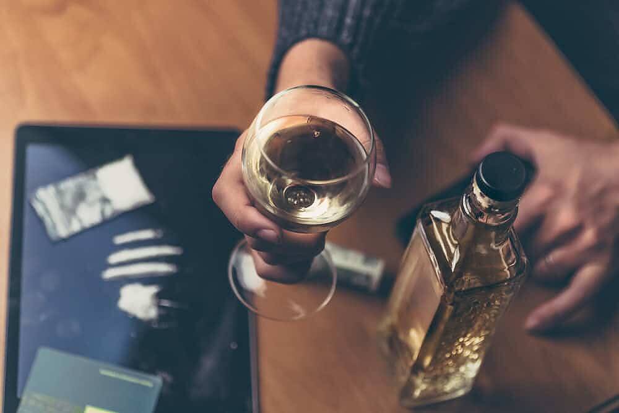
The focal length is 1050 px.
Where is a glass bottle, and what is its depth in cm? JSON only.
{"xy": [455, 284], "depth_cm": 65.9}
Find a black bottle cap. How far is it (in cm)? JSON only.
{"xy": [501, 176], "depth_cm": 57.0}
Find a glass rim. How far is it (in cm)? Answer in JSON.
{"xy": [347, 101], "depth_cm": 65.0}
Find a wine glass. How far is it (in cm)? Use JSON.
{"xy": [303, 187], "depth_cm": 62.9}
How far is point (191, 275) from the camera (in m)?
0.800
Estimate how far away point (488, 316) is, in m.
0.692
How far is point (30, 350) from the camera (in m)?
0.754
